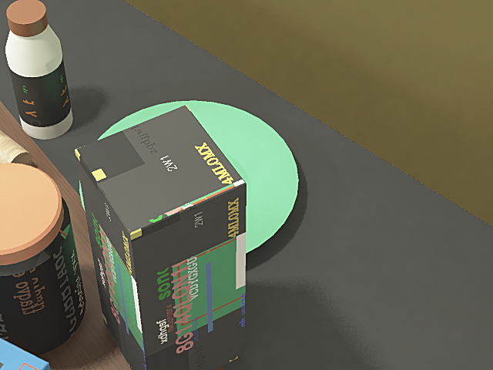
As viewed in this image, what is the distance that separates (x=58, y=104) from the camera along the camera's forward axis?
87.8cm

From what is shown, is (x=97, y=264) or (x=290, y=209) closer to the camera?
(x=97, y=264)

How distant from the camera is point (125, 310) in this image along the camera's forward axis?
69.4 centimetres

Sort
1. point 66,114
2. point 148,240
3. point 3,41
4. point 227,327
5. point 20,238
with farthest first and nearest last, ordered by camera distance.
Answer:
point 3,41 → point 66,114 → point 227,327 → point 20,238 → point 148,240

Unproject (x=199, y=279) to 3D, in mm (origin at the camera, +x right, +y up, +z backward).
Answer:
(-29, -59, -666)

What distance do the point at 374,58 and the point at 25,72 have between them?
416 millimetres

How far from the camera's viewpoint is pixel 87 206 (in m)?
0.67

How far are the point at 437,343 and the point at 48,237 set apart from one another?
0.29 m

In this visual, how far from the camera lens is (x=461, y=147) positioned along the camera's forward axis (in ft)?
3.64

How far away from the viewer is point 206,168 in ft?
2.06

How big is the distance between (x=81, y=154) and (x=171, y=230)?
7.3 cm

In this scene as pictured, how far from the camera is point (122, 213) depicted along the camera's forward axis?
23.89 inches

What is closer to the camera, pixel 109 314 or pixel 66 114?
pixel 109 314

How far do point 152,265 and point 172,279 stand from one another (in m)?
0.03

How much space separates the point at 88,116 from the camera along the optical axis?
91.9cm

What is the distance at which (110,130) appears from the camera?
88.4cm

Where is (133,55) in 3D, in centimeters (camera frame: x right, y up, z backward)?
(-10.2, 11.7, -96.8)
